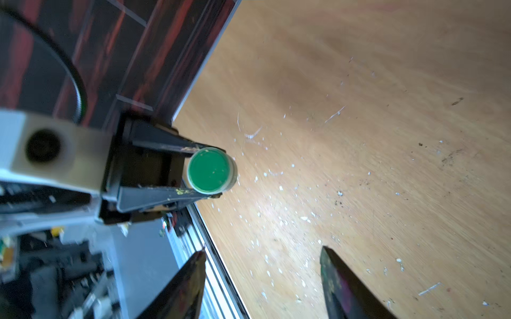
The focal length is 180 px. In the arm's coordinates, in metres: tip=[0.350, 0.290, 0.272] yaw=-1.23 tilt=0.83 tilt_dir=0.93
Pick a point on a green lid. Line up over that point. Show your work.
Green lid: at (208, 166)
Spot straight below the gripper: (337, 215)
Offset right in the picture ≈ -0.043 m
Offset up in the picture ≈ 0.050 m
Picture right, in the arm's axes = (cos(yaw), sin(yaw)) = (cos(-1.23), sin(-1.23)) = (0.334, -0.942)
Picture up, in the arm's axes = (-sin(yaw), cos(yaw)) = (0.942, 0.334)
Move = offset right × picture right + offset up × picture up = -0.043 × (0.334, -0.942) + 0.050 × (0.942, 0.334) = (0.033, 0.057) m
New position = tip + move = (0.350, 0.290) + (0.033, 0.057) = (0.383, 0.347) m
Length of the move = √(0.033² + 0.057²) = 0.066 m
Lined up before moving (within 0.02 m)? 0.066 ≥ 0.02, so no
